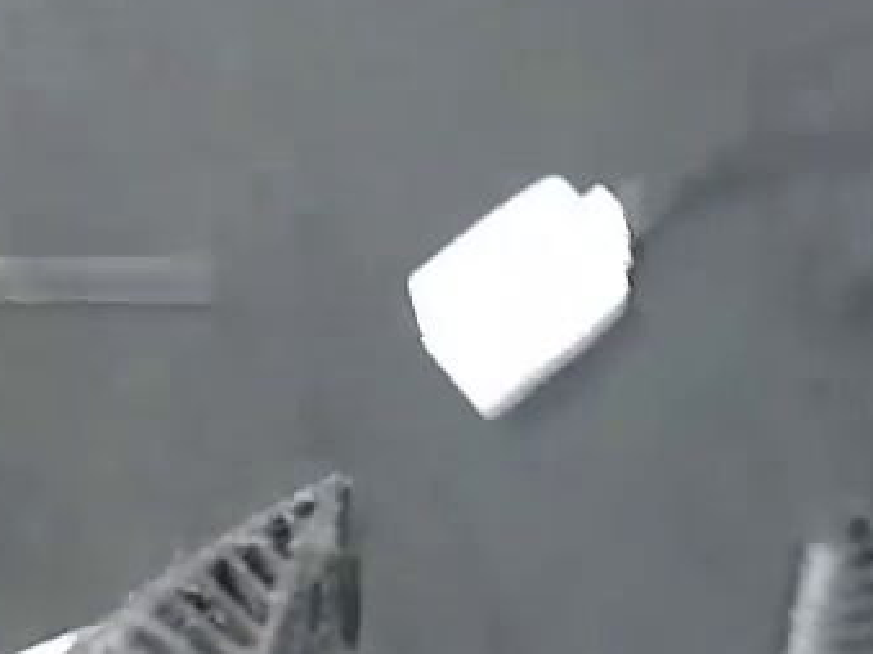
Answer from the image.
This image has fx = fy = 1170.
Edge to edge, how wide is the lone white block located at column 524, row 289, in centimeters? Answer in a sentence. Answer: The lone white block located at column 524, row 289 is roughly 4.2 cm across.
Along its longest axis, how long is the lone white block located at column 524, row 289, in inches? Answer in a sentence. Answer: The estimated length of the lone white block located at column 524, row 289 is 2.4 in.
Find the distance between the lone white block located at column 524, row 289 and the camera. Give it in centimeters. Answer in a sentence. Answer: The lone white block located at column 524, row 289 has a depth from the camera of 29.0 cm.
